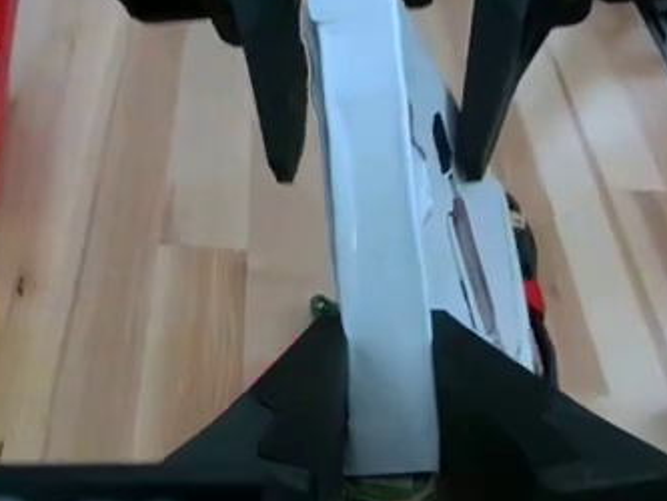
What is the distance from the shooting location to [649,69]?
49.5cm

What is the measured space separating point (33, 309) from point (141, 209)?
0.239ft

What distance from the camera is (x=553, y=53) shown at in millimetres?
483

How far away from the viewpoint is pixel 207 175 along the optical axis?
1.153 ft

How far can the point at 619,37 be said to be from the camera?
0.514 meters

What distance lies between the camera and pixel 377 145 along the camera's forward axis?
0.343 feet

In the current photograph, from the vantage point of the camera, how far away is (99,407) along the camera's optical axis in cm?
26.9

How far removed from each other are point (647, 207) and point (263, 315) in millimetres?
255

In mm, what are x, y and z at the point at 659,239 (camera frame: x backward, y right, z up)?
(-390, 196, 7)

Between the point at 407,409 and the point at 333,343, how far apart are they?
0.046 feet

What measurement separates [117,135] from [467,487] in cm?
32.2

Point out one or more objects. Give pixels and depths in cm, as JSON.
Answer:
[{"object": "white carded package", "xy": [375, 205], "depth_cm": 10.2}]

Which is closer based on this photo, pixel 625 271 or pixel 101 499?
pixel 101 499

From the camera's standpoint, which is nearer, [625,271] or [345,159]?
[345,159]

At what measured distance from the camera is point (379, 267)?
0.325ft

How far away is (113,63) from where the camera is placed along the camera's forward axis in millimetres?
388

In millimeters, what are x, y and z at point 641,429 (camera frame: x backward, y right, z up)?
(-313, 148, -86)

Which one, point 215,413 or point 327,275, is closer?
point 215,413
